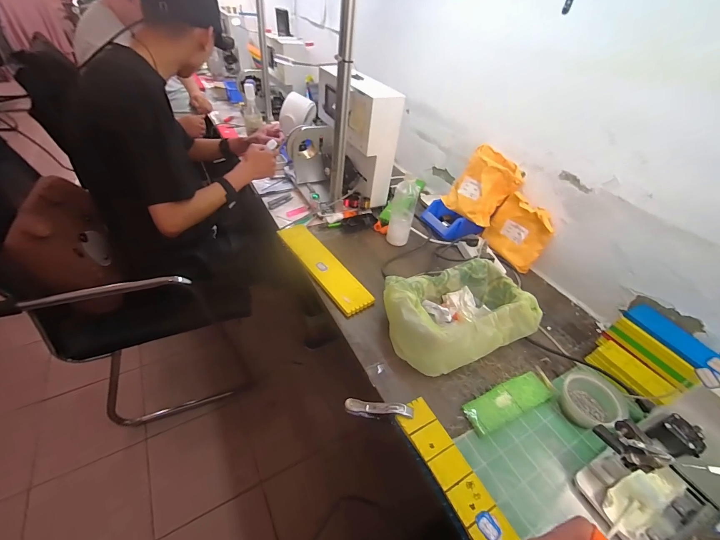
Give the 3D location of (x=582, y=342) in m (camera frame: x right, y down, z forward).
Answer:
(0.499, 0.163, 0.707)

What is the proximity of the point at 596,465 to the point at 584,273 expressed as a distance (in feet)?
1.438

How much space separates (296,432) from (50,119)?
5.025ft

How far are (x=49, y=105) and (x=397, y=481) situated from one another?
1.918 m

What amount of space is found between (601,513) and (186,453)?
1150 mm

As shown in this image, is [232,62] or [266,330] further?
[232,62]

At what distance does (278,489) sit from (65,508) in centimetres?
62.9

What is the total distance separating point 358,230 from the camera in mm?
920

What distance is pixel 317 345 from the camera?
131.4 cm

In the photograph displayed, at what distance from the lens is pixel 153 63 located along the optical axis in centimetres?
77.9

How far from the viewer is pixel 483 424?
0.539 metres

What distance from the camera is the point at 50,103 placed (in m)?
1.205

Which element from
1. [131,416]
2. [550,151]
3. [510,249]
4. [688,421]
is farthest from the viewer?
[131,416]

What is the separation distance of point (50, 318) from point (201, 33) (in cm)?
81.6

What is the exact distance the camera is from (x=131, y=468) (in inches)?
40.56

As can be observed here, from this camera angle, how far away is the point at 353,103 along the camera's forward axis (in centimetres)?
86.4

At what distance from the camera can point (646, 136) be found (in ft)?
1.959

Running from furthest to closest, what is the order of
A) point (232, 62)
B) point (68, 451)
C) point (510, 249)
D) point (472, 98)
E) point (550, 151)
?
1. point (232, 62)
2. point (68, 451)
3. point (472, 98)
4. point (510, 249)
5. point (550, 151)

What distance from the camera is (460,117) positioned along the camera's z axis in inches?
41.17

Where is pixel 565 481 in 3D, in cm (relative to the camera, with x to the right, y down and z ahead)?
(31.8, 32.8, 48.9)

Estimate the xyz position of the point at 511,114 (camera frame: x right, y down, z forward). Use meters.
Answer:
(0.436, -0.447, 0.910)

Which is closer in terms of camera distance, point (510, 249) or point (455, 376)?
point (455, 376)
